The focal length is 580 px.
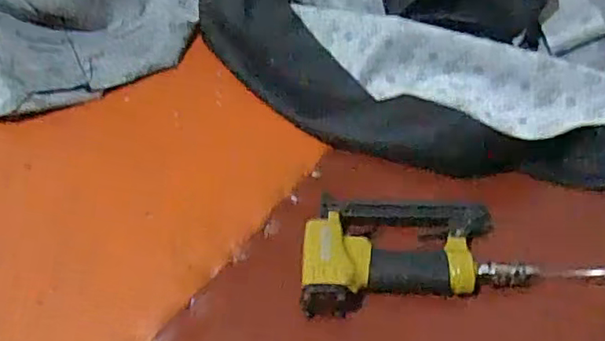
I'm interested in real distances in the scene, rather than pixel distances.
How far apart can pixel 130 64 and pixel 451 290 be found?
503 millimetres

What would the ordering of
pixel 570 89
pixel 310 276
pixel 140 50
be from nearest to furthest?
pixel 310 276 → pixel 570 89 → pixel 140 50

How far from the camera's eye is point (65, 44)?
0.76 metres

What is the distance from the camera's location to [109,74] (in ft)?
2.50

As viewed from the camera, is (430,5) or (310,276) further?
(430,5)

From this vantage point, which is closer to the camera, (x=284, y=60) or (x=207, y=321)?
(x=207, y=321)

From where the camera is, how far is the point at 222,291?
589mm

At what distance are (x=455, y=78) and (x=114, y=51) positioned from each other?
451mm

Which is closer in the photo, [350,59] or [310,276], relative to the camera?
[310,276]

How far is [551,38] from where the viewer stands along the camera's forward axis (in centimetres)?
78.1

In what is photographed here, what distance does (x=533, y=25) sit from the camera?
0.79 metres

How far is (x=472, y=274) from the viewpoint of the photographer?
56.9 cm

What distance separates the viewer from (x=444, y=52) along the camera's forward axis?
0.74m

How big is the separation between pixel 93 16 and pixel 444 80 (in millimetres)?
472

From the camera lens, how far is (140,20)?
0.79 metres

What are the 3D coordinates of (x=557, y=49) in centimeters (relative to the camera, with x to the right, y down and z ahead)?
(34.3, -16.2, 77.4)

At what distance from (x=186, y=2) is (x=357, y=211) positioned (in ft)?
1.44

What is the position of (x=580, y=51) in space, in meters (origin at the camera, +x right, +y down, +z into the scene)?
(0.369, -0.158, 0.766)

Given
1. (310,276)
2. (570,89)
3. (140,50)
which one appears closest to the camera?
(310,276)

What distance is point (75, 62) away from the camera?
0.75 metres

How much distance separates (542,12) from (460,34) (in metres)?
0.15

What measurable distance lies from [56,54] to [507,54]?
0.58 m

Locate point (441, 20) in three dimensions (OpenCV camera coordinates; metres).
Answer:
(0.184, -0.199, 0.764)
